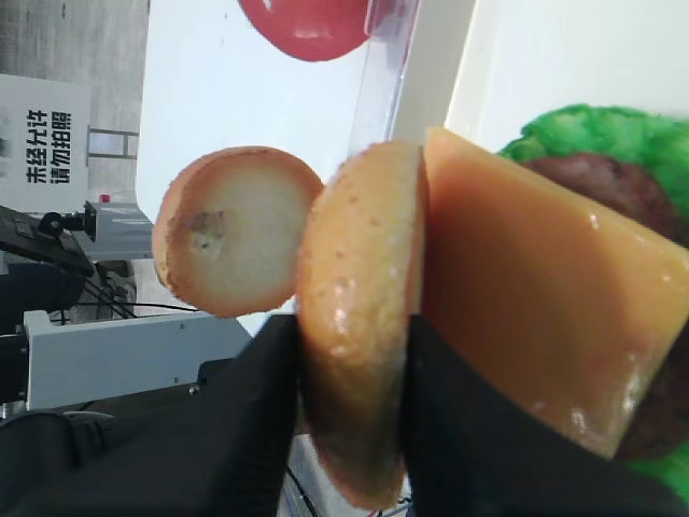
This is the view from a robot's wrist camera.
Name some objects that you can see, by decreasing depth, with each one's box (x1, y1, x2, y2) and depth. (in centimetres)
white tray: [136, 0, 419, 221], 46.0 cm
red tomato slice: [240, 0, 368, 61], 24.5 cm
white tray: [446, 0, 689, 152], 21.2 cm
brown burger patty: [521, 153, 689, 460], 13.6 cm
orange cheese slice: [423, 128, 689, 457], 12.6 cm

